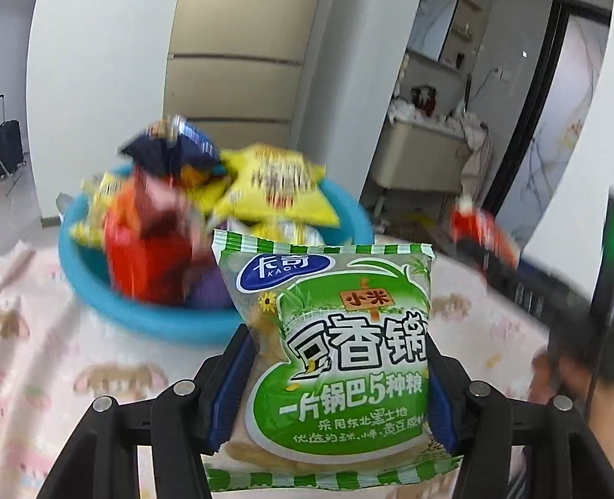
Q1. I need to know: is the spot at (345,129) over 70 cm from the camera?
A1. yes

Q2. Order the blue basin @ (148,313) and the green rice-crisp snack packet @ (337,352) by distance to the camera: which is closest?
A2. the green rice-crisp snack packet

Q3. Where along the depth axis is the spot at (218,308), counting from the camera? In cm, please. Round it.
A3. 21 cm

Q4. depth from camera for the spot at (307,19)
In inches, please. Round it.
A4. 34 in

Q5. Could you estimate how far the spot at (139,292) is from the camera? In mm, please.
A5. 186 mm

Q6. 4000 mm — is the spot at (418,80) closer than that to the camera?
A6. yes

